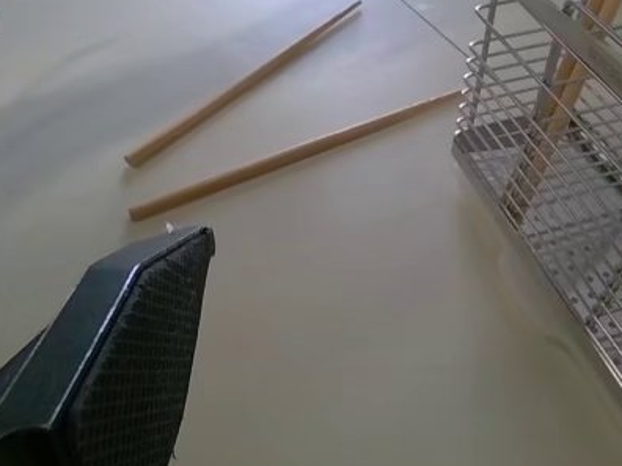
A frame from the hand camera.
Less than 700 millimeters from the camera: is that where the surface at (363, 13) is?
Yes.
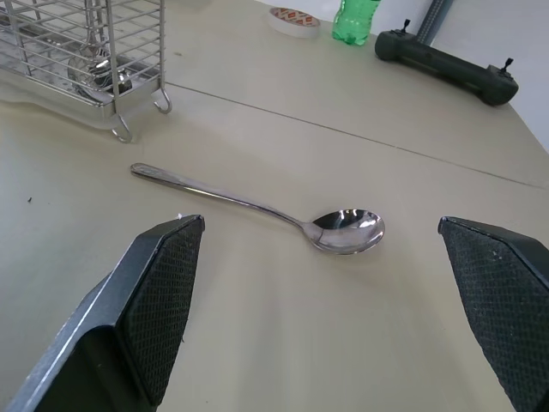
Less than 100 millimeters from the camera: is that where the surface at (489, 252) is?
Yes.
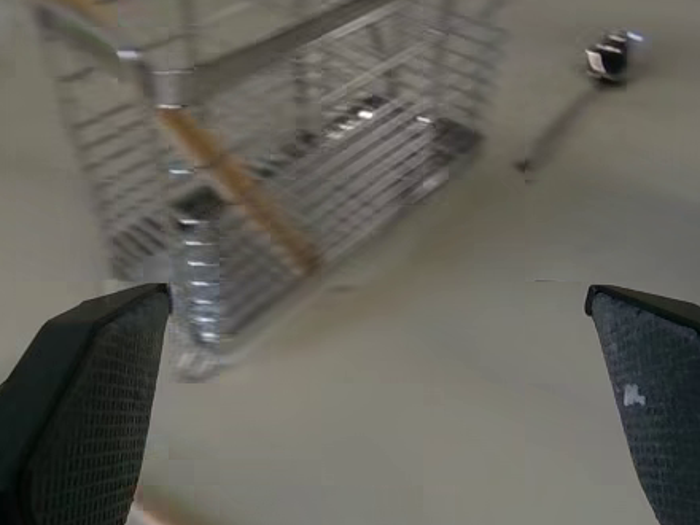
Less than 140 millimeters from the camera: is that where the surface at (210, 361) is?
No.
